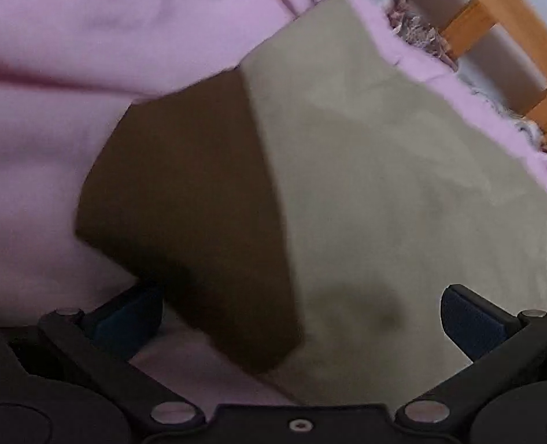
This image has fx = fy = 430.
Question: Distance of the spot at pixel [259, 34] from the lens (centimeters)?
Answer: The depth is 27.3 centimeters.

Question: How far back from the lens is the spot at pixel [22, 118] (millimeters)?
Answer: 122 millimeters or so.

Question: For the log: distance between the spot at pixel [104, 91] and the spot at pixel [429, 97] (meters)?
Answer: Estimated: 0.290 meters.

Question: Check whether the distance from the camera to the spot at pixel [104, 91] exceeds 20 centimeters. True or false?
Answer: False

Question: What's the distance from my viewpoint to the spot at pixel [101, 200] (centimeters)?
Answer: 13.5 centimeters, roughly.

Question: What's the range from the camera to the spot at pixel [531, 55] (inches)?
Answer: Looks like 19.8 inches.

